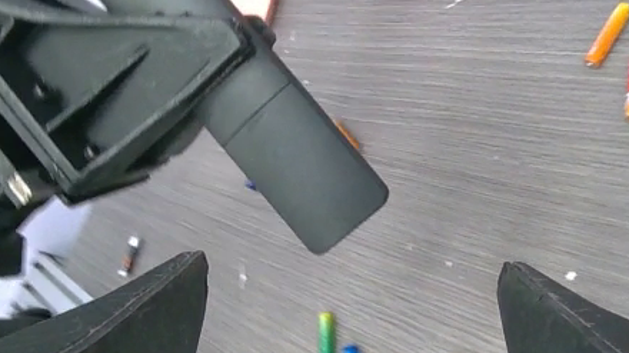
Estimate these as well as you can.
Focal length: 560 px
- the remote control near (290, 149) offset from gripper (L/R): 2.3 centimetres left
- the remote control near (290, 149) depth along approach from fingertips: 6.4 centimetres
